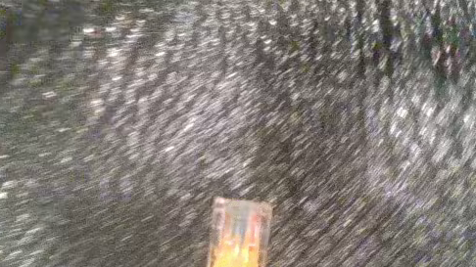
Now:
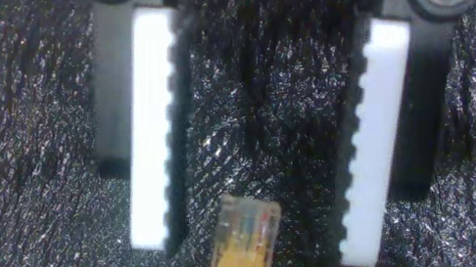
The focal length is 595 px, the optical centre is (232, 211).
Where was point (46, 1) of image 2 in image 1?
out of view
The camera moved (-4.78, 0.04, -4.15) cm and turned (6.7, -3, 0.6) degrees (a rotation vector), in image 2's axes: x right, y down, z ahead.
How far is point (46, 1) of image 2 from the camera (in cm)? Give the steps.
Match in image 1: out of view, so can't triangulate
Estimated depth ≈ 40.2 cm
